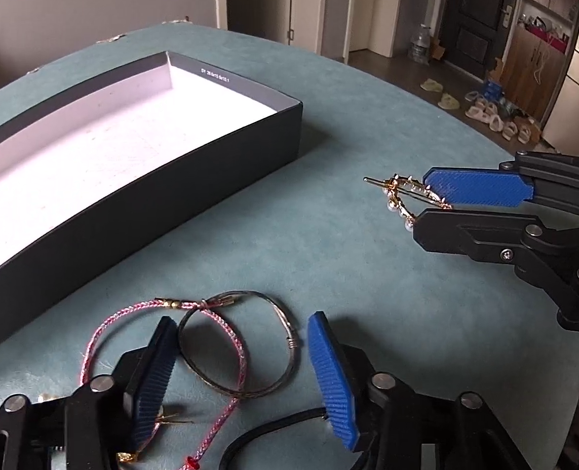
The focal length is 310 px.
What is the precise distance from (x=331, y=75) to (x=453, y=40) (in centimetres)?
398.7

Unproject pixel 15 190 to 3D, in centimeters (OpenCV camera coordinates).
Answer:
(-20.0, -3.6, 16.3)

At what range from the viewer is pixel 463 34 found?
2.76 metres

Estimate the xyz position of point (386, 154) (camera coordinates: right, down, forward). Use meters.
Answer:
(0.073, -0.060, 0.220)

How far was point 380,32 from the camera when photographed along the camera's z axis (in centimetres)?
270.4

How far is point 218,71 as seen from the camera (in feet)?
0.68

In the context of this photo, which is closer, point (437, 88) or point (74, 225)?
point (74, 225)

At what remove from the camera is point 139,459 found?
8.4cm

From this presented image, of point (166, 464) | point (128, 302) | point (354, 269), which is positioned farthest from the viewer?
point (354, 269)

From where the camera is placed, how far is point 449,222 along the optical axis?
0.11m

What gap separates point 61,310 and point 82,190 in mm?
85

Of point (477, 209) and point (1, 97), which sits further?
point (1, 97)

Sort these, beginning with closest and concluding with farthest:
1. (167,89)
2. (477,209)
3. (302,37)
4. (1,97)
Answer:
1. (477,209)
2. (167,89)
3. (1,97)
4. (302,37)

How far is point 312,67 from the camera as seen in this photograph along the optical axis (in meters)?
0.33

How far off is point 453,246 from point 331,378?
71 mm

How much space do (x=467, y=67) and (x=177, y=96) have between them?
161.63 inches

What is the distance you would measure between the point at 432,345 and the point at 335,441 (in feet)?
0.20

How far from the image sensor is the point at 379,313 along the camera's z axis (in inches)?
5.40

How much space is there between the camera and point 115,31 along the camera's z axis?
1.05 meters

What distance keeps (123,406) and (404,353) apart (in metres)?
0.11

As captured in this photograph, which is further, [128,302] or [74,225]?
[128,302]

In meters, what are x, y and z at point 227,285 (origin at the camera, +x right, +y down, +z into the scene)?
(-0.028, 0.023, 0.140)

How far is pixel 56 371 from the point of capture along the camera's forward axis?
0.325 feet
